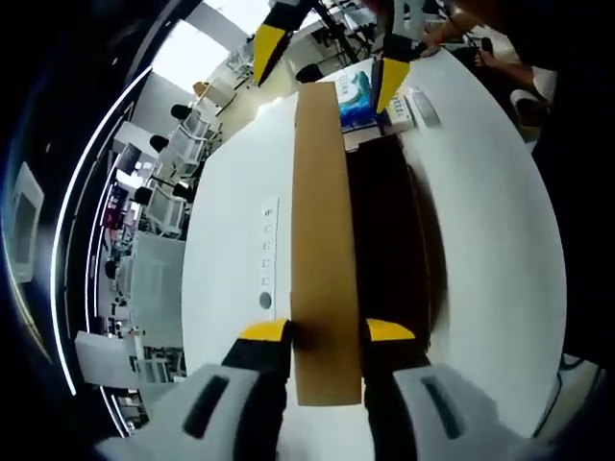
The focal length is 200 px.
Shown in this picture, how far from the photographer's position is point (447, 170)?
0.292m

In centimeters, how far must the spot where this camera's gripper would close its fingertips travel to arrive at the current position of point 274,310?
32.8

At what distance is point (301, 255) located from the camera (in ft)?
0.413

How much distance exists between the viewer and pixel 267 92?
2718 mm

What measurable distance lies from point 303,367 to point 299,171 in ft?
0.438

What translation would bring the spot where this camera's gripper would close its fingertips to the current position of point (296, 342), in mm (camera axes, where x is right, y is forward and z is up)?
(-13, -14, -17)

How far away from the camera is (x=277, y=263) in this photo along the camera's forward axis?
442 mm

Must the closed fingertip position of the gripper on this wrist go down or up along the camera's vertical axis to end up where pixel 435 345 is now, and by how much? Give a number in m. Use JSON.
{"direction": "down", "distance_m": 0.118}

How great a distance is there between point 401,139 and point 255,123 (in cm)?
63.2

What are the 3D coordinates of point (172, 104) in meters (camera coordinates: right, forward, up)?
(-3.523, 3.068, 3.044)

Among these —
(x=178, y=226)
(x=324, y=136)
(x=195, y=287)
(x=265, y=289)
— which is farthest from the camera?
(x=178, y=226)

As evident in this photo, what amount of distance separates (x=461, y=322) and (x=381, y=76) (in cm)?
31.5

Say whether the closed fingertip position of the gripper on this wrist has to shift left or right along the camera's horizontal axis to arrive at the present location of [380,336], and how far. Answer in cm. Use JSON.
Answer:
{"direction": "right", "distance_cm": 3.1}

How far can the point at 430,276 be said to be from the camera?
27.2cm

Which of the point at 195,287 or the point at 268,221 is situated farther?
the point at 195,287

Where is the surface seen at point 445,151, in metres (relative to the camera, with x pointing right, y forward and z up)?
(0.228, 0.300, 0.150)

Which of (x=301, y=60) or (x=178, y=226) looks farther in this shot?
(x=178, y=226)

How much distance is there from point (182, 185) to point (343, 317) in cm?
372.9

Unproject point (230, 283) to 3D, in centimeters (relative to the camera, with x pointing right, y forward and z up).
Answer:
(-25.9, 52.1, -14.4)

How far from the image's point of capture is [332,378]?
0.101 meters

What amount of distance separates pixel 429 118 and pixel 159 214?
2612 millimetres

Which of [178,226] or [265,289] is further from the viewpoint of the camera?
[178,226]

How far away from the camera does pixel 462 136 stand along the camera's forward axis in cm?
28.4

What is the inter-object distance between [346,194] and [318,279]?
5.9 cm

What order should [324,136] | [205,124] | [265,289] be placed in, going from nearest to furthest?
1. [324,136]
2. [265,289]
3. [205,124]

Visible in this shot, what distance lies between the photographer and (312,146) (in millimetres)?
149

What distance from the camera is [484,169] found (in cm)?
25.2
